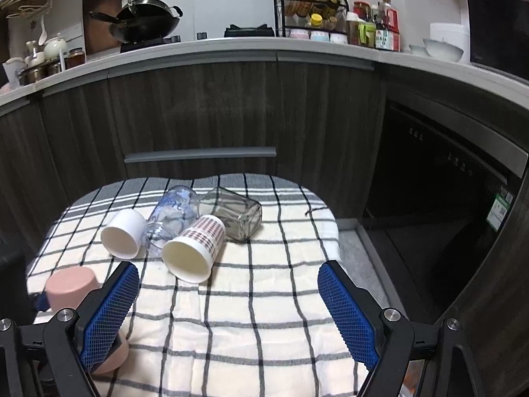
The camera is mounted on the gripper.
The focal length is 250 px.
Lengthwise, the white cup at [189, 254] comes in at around 10.4 centimetres.
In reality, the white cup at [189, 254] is 6.2 centimetres wide.
